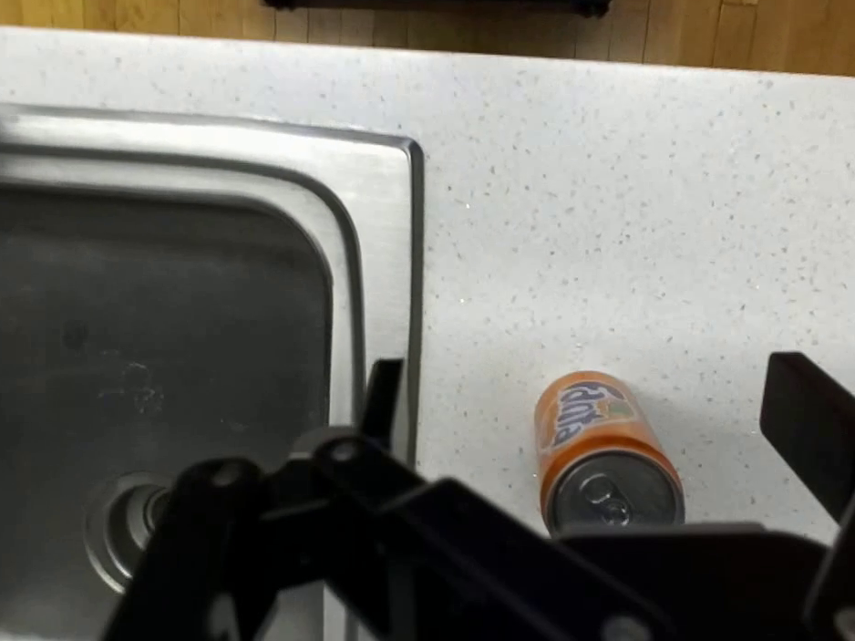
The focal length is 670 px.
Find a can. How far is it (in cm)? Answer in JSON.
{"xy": [610, 480], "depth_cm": 25.8}
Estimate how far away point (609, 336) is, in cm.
35.2
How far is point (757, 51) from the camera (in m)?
1.121
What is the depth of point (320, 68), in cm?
33.9
